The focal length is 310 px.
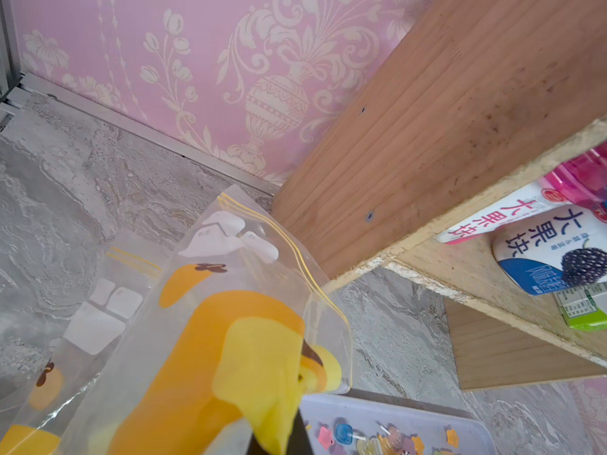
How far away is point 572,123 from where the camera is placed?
5.82 inches

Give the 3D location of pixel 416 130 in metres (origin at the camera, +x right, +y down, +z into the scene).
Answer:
(0.083, -0.067, 0.239)

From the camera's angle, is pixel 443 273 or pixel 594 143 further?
pixel 443 273

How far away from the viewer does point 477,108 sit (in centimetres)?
19.7

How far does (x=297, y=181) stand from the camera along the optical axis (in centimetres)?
41.9

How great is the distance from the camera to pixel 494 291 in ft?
0.959

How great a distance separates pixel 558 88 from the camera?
6.23 inches

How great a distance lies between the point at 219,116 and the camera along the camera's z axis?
1.407 feet

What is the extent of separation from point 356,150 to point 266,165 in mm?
221

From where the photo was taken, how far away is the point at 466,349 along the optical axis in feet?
1.804

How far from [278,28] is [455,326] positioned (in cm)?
53.7

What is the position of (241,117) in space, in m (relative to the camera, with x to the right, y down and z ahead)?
(-0.089, -0.143, 0.430)

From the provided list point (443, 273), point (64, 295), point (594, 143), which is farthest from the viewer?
point (64, 295)

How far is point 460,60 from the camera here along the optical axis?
0.224 meters

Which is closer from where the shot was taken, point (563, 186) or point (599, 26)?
point (599, 26)

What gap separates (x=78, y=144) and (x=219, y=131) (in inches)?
7.02

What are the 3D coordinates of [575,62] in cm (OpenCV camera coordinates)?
(12.6, -7.2, 15.6)

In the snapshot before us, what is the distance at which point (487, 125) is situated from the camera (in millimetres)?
186

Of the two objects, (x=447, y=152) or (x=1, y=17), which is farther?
(x=1, y=17)

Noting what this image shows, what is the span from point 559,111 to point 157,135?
16.85 inches

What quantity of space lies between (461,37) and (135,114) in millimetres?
404

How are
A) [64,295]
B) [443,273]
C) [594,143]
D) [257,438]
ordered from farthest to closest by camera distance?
[64,295] → [443,273] → [594,143] → [257,438]

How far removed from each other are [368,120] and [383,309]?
31.3cm
